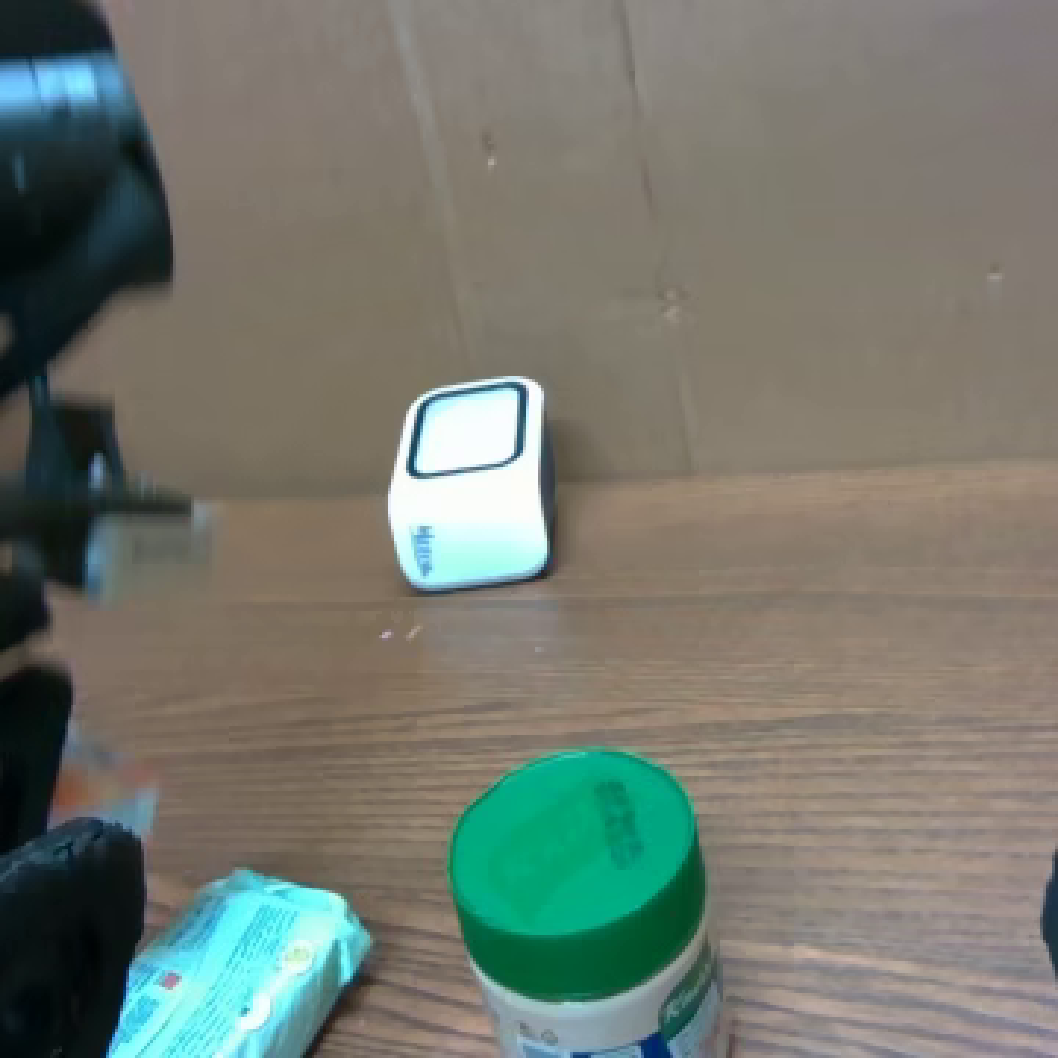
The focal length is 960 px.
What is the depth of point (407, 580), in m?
0.583
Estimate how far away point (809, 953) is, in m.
0.296
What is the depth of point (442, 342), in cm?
66.8
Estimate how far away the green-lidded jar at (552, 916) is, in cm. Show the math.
Actual span ≈ 6.1 cm
Edges: (462, 930), (706, 895)
Span in pixels = √((706 - 462)² + (930 - 895)²) = 246 px
Distance from the camera = focal length × actual span / span in pixels = 960 × 6.1 / 246 = 23.8 cm
